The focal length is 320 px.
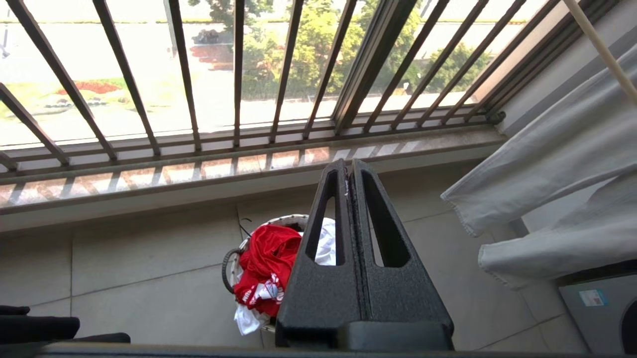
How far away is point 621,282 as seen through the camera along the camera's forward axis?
126.7 cm

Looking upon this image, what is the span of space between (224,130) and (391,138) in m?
0.72

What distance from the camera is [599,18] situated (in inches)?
42.29

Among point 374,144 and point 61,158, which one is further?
point 374,144

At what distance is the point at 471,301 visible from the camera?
1.47 m

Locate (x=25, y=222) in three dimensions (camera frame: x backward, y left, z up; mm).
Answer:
(-1112, 1005, -130)

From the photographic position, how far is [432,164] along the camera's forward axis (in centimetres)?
164.1

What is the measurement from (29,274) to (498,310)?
6.326ft

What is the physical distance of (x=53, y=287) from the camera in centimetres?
117.1

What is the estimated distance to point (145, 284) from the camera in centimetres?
123.8

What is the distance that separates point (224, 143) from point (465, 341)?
4.247ft

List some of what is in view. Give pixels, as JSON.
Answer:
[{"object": "laundry basket", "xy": [231, 259]}]

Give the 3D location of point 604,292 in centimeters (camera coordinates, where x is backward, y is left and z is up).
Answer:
(-133.1, -120.7, -45.1)

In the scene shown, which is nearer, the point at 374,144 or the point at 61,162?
the point at 61,162

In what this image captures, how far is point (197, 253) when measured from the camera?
4.342ft

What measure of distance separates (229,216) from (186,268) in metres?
0.27

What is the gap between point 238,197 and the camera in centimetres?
144.7
